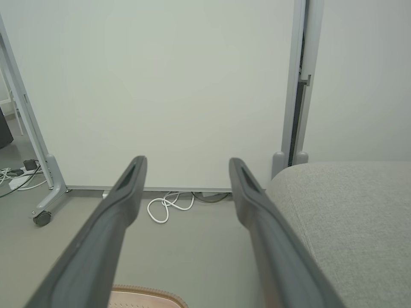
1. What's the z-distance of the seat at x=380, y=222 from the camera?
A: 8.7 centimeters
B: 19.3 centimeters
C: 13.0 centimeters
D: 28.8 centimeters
D
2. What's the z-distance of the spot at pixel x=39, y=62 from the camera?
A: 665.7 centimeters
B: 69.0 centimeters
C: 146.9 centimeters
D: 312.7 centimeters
B
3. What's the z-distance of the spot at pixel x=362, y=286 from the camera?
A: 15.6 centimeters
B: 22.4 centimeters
B
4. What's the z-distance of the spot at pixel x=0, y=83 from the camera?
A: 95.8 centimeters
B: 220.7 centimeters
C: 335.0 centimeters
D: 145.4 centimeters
B
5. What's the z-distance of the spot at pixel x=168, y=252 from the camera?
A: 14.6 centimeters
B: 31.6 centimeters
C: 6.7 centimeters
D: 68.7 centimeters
D
